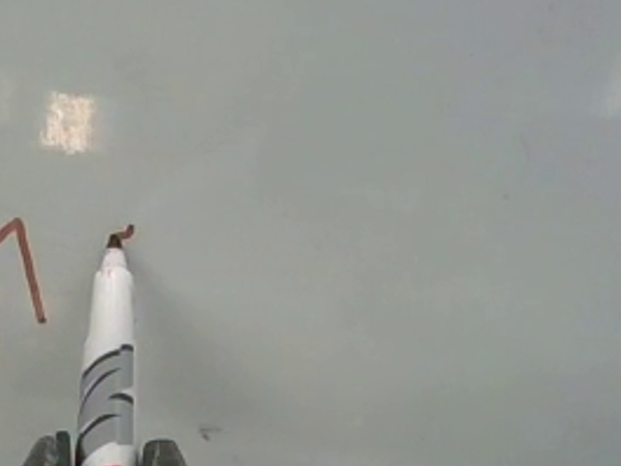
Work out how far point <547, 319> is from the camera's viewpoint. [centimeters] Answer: Estimated at 18.2 centimeters.
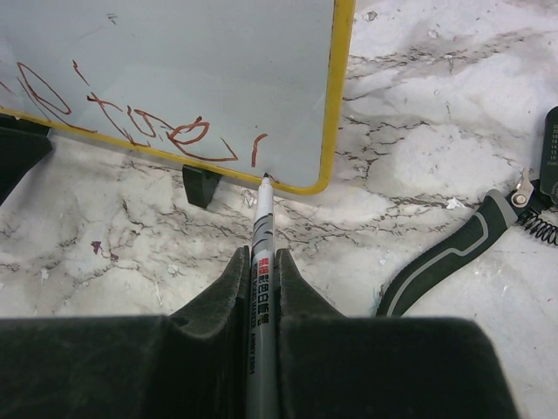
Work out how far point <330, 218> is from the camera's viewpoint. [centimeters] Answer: Estimated at 20.9 centimeters.
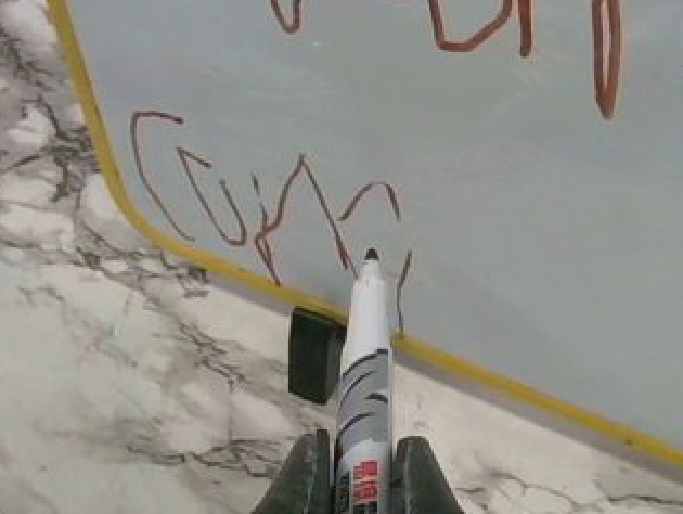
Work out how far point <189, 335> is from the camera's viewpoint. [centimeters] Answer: Estimated at 28.9 centimeters.
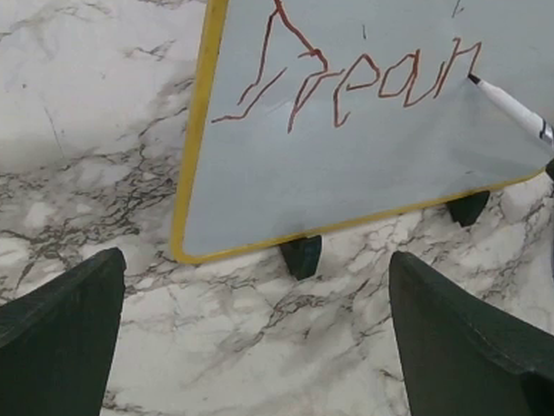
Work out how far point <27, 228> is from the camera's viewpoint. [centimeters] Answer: Estimated at 29.5 centimeters.
